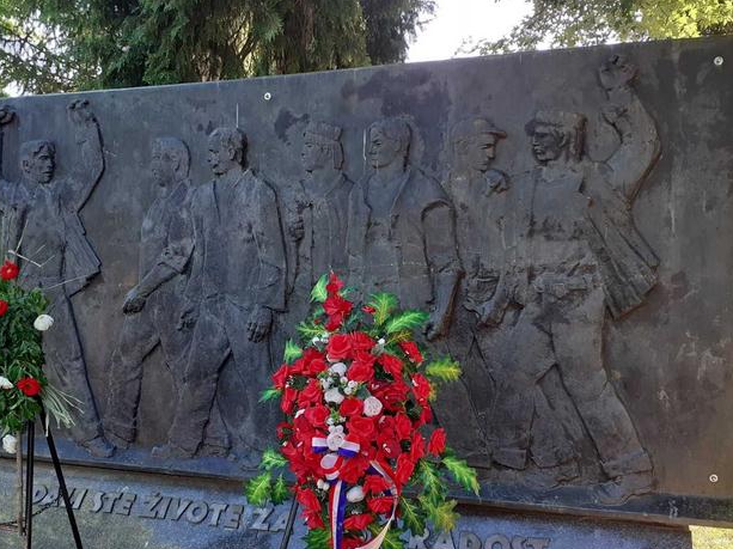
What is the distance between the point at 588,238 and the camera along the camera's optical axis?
3690 millimetres

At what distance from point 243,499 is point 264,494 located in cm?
153

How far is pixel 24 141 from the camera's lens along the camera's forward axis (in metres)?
4.88

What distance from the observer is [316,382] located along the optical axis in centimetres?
276

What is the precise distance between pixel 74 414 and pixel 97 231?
1.28 m

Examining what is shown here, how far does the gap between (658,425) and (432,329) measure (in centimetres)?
128

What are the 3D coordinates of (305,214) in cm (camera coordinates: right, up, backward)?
(-37, 36, -417)

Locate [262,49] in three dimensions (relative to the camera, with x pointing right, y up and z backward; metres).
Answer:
(-1.34, 2.89, -8.88)

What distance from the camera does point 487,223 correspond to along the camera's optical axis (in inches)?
152

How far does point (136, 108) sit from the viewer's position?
4.60 metres

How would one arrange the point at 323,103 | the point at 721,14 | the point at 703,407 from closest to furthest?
the point at 703,407 → the point at 323,103 → the point at 721,14

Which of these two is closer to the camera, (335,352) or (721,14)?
(335,352)

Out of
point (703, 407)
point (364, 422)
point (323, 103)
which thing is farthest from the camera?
point (323, 103)

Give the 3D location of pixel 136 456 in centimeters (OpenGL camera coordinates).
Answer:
(-154, -122, -454)

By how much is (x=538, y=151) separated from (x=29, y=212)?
3482mm

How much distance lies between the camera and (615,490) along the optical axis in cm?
363

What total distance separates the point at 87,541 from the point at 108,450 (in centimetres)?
61

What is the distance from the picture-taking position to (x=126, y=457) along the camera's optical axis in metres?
4.56

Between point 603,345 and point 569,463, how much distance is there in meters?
0.67

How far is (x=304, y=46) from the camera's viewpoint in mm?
9025

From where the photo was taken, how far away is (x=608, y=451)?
3646 millimetres

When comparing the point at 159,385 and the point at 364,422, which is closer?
the point at 364,422

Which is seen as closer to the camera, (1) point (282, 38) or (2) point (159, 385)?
(2) point (159, 385)
